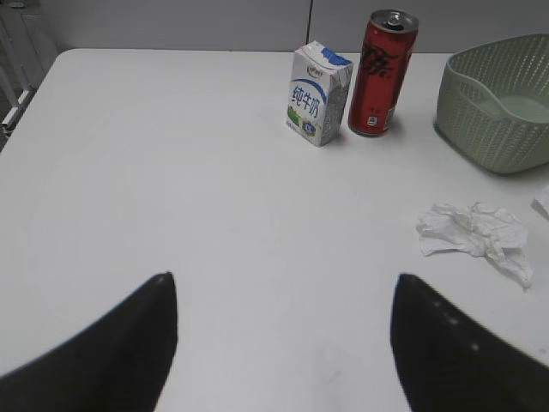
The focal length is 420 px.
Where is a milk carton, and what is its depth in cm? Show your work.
Position in the image: (321, 73)
Edge pixels: (308, 140), (325, 48)
Apparent span = √((325 - 308)² + (140 - 48)²) = 94 px
Actual span ≈ 10.8 cm
Depth = focal length × actual span / apparent span = 420 × 10.8 / 94 = 48.3 cm
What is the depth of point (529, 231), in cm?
44.2
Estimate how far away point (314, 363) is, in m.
0.332
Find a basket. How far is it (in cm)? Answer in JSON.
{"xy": [492, 107], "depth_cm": 44.6}
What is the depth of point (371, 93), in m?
0.487
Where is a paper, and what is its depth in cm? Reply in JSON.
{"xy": [481, 229], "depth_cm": 42.4}
